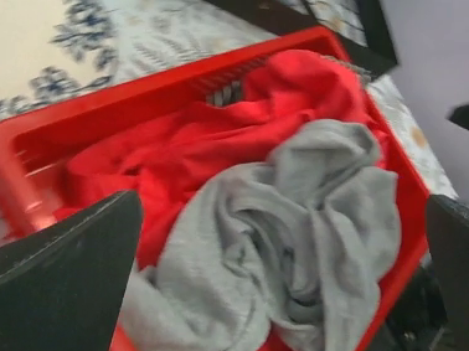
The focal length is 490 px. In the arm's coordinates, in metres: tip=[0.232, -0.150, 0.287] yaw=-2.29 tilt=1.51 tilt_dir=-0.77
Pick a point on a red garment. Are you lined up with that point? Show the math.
Red garment: at (166, 156)
Going straight down, the gripper lands at: (14, 345)
Offset right in the image ≈ 0.065 m
Offset up in the image ≈ 0.158 m
Image right, in the arm's axes = (cos(yaw), sin(yaw)) = (cos(-2.29), sin(-2.29)) = (-0.659, -0.752)
Image up, in the arm's axes = (-sin(yaw), cos(yaw)) = (0.752, -0.659)
Move = offset right × image right + offset up × image up = 0.065 × (-0.659, -0.752) + 0.158 × (0.752, -0.659) = (0.076, -0.153) m
Goal = tip + move = (0.232, -0.150) + (0.076, -0.153) = (0.308, -0.303) m
Length of the move = √(0.076² + (-0.153)²) = 0.171 m
Lined up (within 0.02 m)? 0.171 ≥ 0.02, so no
